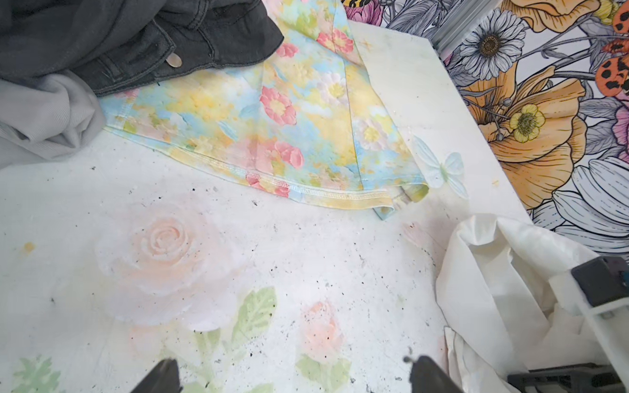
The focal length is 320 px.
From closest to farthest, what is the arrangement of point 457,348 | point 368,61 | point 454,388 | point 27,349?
1. point 454,388
2. point 27,349
3. point 457,348
4. point 368,61

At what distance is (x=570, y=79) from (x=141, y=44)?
25.98 inches

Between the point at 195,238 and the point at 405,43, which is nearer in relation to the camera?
the point at 195,238

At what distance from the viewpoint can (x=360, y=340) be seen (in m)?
0.299

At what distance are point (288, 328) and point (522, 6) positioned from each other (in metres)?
0.687

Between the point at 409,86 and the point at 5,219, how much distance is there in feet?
1.780

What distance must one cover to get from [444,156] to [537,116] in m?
0.243

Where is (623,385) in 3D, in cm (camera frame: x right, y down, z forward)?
(21.4, 12.3, 23.2)

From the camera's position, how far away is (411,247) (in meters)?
0.386

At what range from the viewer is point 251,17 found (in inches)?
13.91

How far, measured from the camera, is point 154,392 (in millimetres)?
76

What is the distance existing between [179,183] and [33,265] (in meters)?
0.114

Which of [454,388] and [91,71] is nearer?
[454,388]

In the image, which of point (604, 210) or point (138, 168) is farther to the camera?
point (604, 210)

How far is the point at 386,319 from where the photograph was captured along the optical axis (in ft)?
1.063

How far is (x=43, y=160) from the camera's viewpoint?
0.230 m

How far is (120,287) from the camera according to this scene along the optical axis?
223 mm

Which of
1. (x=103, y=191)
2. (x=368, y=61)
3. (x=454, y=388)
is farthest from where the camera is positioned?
(x=368, y=61)

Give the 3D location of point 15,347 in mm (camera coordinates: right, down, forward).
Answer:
(-183, 86, 183)

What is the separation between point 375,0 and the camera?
58.1cm

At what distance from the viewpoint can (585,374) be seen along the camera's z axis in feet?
0.805

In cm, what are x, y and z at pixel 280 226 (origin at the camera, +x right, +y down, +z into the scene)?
(-3.5, 2.7, 31.0)

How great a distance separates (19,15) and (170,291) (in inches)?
9.47
